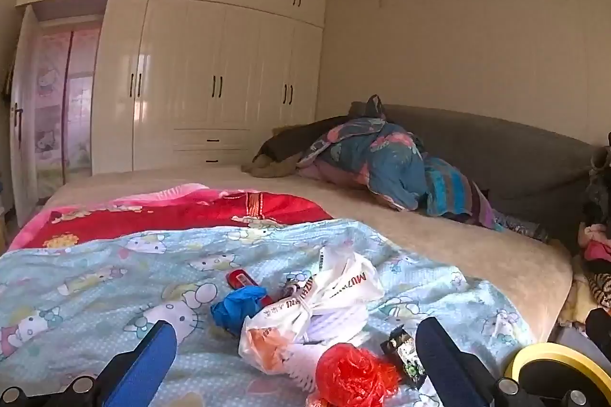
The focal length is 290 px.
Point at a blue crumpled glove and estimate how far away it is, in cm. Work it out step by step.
Pixel: (237, 305)
Opposite edges: (220, 327), (254, 284)
Size in the image = √((254 - 220)² + (327 - 284)²) = 55 px
Real size ≈ 6.6 cm
Depth = focal length · real size / size in the image = 290 · 6.6 / 55 = 34.8 cm
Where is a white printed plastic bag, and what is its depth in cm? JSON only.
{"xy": [317, 308], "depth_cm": 30.9}
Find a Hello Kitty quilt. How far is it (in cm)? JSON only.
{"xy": [76, 284], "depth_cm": 38.1}
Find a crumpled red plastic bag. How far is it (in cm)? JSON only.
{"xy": [354, 382], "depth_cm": 21.7}
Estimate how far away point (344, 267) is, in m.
0.312
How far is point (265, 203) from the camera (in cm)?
85.4
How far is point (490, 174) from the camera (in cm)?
146.2
